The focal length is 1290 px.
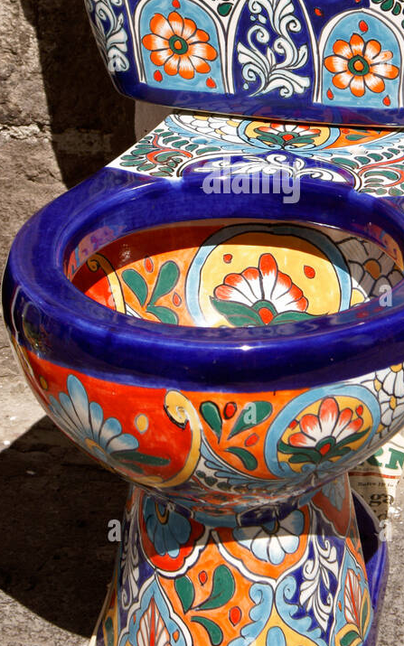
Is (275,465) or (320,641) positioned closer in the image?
(275,465)

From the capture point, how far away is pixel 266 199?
1.55m

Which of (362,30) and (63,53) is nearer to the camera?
(362,30)

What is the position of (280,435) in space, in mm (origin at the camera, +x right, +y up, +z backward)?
(75, -107, -1241)

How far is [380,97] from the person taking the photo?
1.63m

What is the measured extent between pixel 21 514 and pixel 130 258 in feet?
1.62

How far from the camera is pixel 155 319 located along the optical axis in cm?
161

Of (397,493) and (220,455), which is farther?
(397,493)

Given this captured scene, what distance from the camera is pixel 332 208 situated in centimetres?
152

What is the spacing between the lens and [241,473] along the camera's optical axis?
127 cm

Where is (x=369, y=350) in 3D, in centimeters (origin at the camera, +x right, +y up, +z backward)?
(16, -3, -123)

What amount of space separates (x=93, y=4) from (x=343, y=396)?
719mm

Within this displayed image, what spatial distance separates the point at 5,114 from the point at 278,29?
0.57 m

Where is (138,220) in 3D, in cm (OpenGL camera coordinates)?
(-8, 12, -153)

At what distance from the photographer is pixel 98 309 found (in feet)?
4.19

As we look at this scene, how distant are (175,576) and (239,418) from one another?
340 mm

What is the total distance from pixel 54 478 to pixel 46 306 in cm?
73

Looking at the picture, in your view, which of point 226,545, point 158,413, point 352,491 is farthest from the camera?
point 352,491

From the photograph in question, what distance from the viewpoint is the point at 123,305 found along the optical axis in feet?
5.23

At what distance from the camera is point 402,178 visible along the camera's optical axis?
1526 millimetres

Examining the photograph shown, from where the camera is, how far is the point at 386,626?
1661 mm

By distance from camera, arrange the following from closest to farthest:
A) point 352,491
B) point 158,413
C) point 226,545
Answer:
point 158,413, point 226,545, point 352,491

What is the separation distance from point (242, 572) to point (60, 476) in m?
0.56
